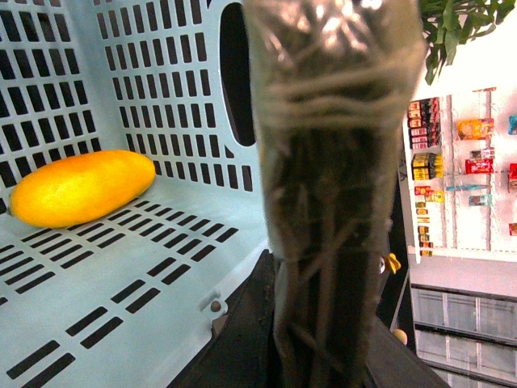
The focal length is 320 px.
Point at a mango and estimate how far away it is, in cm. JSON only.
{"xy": [81, 187], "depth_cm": 26.8}
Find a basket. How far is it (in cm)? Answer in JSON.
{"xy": [121, 314], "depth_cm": 18.4}
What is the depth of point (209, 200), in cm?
29.1
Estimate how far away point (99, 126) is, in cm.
32.8
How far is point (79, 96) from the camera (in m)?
0.311
